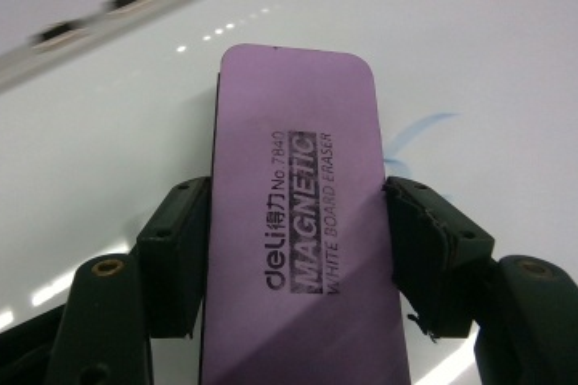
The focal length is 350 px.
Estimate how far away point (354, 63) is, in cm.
10.4
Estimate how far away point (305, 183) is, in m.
0.089
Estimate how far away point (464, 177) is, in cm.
13.4
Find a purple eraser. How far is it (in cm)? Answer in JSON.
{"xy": [304, 315], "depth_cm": 7.8}
